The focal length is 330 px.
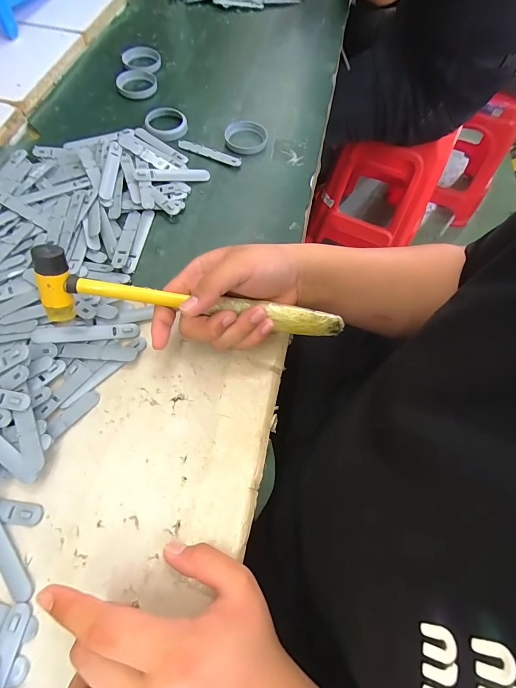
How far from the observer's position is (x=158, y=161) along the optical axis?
16.81 inches

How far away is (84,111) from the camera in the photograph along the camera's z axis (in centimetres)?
48.5

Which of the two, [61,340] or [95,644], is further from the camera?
[61,340]

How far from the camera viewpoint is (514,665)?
143mm

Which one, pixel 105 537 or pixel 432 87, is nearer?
pixel 105 537

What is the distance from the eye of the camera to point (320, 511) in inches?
11.71

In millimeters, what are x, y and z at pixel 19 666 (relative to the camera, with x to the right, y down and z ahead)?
(-163, 221, 227)

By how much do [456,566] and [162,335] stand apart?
253 millimetres

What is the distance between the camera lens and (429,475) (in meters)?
0.21

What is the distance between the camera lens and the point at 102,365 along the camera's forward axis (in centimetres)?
31.5

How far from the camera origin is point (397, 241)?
1128 millimetres

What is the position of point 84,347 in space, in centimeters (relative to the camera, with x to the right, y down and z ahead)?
(-16.7, 0.3, 31.9)

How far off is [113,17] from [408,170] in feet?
2.57

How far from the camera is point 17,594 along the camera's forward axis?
0.796 ft

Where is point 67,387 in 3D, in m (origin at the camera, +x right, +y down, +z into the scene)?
(-0.175, 0.040, 0.306)

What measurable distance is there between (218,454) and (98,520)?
107 millimetres

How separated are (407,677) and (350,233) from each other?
1132mm

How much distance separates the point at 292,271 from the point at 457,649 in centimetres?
26.4

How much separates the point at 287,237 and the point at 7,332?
310 millimetres

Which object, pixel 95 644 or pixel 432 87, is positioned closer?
pixel 95 644

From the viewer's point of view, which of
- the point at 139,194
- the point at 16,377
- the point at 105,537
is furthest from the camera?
the point at 139,194

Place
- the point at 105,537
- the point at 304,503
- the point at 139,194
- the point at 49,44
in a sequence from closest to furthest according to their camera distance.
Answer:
the point at 105,537
the point at 304,503
the point at 139,194
the point at 49,44

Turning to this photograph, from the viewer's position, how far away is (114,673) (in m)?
0.19
